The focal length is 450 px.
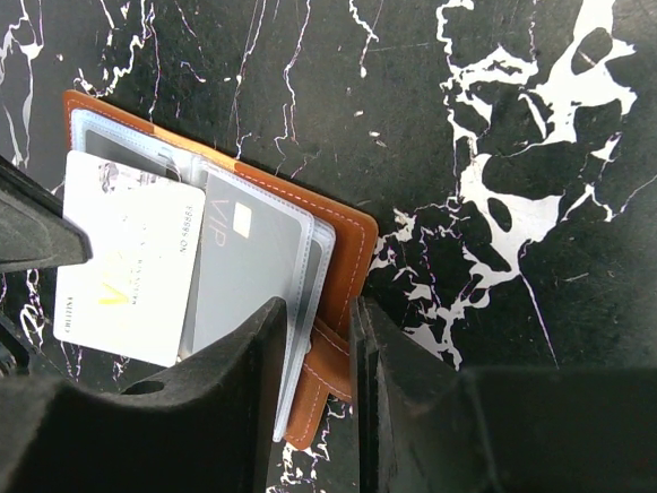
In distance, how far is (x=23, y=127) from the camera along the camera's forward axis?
9.32 inches

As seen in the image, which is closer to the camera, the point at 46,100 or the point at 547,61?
the point at 547,61

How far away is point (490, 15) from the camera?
107mm

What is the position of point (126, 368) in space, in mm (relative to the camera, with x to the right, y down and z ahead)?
(-115, 69, 254)

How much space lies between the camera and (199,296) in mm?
184

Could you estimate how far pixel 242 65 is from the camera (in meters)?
0.15

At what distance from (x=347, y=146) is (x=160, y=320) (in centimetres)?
11.2

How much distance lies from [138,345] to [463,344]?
0.14 meters

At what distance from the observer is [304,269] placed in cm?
14.5

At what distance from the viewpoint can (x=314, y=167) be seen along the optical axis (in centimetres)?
14.7

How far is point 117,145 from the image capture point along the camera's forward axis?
0.18 m

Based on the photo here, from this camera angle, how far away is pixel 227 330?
0.580ft

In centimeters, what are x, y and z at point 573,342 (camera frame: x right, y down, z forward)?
(6.7, 2.6, 11.8)

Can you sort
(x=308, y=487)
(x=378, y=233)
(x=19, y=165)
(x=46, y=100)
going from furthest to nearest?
1. (x=19, y=165)
2. (x=46, y=100)
3. (x=308, y=487)
4. (x=378, y=233)

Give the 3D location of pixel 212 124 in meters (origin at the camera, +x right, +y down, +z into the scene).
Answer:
(-0.043, -0.045, 0.165)

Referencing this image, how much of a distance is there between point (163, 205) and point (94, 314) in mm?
59

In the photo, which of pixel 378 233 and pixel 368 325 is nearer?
pixel 368 325

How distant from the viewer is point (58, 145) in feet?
0.73

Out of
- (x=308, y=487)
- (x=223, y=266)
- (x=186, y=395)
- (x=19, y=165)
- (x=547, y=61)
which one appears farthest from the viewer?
(x=19, y=165)

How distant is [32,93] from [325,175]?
0.567 ft

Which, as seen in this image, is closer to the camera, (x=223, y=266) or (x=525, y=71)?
(x=525, y=71)

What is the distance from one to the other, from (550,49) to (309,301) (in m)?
0.10

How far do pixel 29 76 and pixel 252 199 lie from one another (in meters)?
0.15
